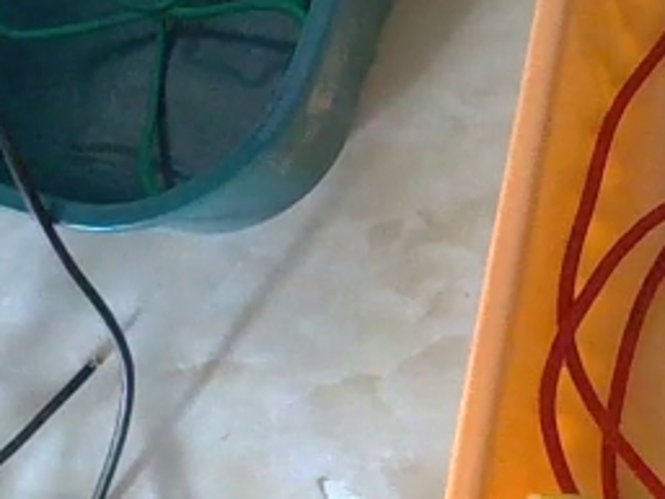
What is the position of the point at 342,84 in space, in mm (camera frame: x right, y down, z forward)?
(2, -40, 245)

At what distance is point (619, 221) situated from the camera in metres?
0.238

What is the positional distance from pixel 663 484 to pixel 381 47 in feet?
0.424

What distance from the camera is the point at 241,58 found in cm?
28.7

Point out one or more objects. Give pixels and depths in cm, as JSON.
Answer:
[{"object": "orange tray", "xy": [526, 308], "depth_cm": 20.0}, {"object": "teal tray", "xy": [283, 107], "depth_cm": 21.0}]

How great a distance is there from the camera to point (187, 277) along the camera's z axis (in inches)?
11.13

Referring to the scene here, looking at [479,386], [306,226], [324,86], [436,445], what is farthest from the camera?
[306,226]

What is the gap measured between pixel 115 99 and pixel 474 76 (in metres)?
0.106

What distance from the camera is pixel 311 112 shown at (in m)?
0.225

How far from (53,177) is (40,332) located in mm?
46

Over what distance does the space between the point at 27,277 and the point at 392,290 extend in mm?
112

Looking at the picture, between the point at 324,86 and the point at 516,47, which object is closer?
the point at 324,86

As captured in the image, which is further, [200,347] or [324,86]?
[200,347]

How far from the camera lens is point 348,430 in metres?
0.262

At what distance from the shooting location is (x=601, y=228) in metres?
0.233

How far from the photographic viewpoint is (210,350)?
27.7 centimetres

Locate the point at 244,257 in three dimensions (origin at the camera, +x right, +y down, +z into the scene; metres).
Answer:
(-0.024, 0.002, 0.279)

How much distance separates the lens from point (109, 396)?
28.3cm
